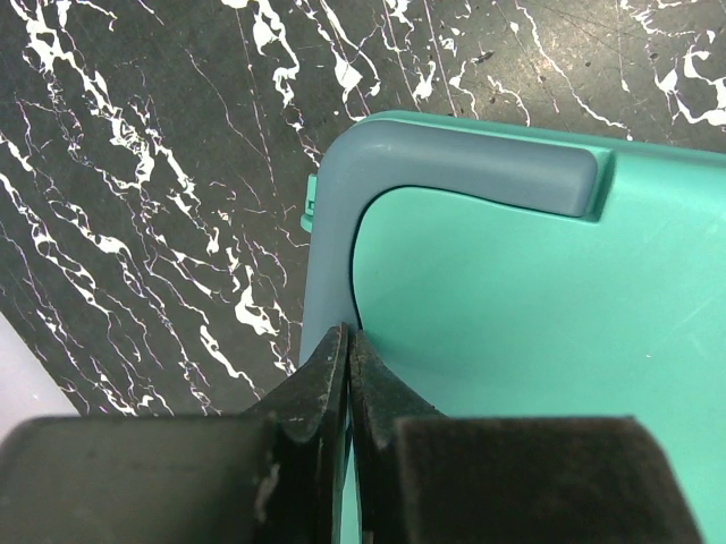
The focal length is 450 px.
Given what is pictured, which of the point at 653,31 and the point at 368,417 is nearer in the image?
the point at 368,417

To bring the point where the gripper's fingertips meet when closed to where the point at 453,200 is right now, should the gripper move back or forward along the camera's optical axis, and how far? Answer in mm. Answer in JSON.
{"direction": "back", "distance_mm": 23}

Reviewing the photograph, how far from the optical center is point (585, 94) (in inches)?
9.31

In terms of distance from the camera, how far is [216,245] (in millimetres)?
340

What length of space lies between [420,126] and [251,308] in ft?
0.820

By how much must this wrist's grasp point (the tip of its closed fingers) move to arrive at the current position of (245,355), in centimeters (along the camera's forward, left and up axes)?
(21.6, 8.8, -4.6)

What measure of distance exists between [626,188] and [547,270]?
0.092 feet

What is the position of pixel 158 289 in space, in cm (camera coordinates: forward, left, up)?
(37.1, 16.5, -1.2)

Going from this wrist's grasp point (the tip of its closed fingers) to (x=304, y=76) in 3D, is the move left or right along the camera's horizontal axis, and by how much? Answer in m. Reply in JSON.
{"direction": "left", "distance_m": 0.030}

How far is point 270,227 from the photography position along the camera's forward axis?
1.050ft

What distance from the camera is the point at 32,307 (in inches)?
16.86

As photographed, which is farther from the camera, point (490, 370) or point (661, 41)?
point (661, 41)

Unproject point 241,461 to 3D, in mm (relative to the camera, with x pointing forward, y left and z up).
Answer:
(32, 8, -14)

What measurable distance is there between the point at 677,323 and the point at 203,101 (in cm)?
30.0

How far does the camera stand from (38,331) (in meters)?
0.437

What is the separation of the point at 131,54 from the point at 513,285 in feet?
1.043

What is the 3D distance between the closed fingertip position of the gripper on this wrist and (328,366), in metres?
0.046

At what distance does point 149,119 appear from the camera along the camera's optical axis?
0.323 m

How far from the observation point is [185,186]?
33.1 cm

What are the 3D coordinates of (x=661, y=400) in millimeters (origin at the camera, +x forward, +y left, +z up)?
(124, -86, -35)

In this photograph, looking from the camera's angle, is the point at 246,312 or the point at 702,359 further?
the point at 246,312

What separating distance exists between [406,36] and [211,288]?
0.751 ft

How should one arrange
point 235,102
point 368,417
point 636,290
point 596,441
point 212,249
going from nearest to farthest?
point 596,441 < point 368,417 < point 636,290 < point 235,102 < point 212,249

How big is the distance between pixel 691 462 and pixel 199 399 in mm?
364

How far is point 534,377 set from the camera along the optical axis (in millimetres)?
133

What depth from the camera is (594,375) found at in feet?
0.417

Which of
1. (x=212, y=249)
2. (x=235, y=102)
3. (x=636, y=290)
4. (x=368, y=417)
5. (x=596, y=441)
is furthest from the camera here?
(x=212, y=249)
